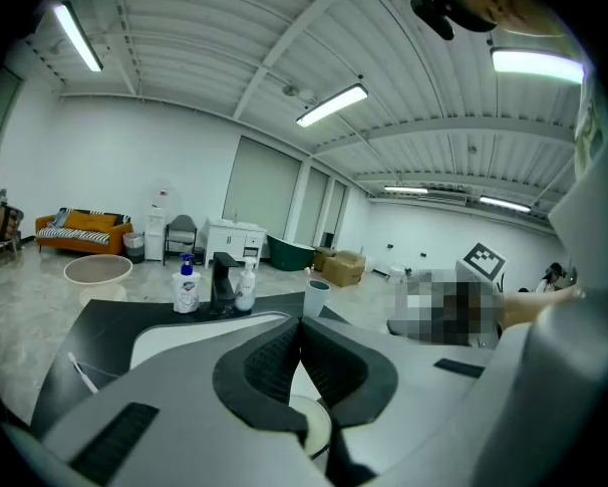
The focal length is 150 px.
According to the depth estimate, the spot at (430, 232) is 13 feet from the camera.
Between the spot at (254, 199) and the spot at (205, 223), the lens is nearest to the spot at (205, 223).
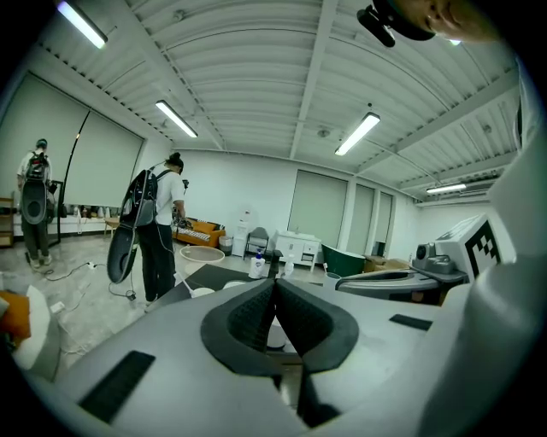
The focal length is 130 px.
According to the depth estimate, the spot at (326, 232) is 12 feet from the camera.
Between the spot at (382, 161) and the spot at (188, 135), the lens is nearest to the spot at (382, 161).
